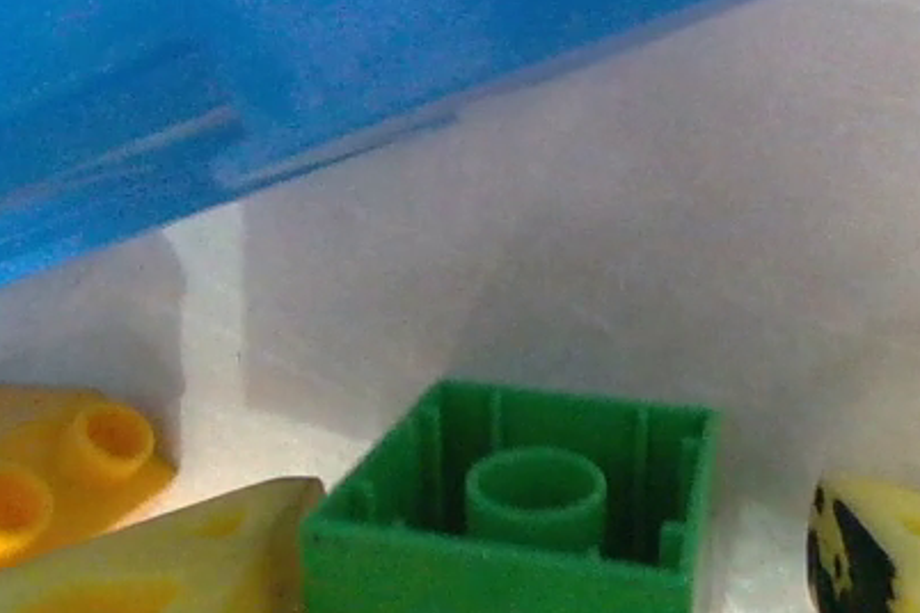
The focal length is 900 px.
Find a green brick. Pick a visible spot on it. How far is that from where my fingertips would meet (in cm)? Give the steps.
Where the fingertips would meet: pixel (569, 525), depth ≈ 9.3 cm
Green brick: pixel (502, 561), depth ≈ 6.8 cm
Forward = object depth - fingertip depth = 6.8 - 9.3 = -2.5 cm
Right of the fingertips ≈ -0.5 cm
Down from the fingertips ≈ -0.6 cm
Distance = sqrt(forward^2 + right^2 + down^2) = sqrt((-2.5)^2 + (-0.5)^2 + (-0.6)^2) = 2.6 cm
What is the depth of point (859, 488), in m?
0.09
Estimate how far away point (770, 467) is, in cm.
9.5
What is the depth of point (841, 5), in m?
0.09
